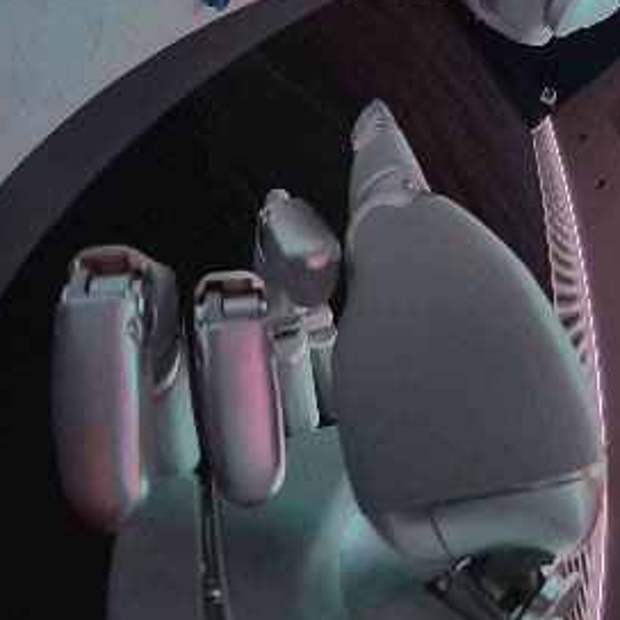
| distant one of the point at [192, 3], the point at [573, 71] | The point at [573, 71] |
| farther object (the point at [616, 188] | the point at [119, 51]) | The point at [616, 188] |
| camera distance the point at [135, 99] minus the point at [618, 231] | -0.90 m |
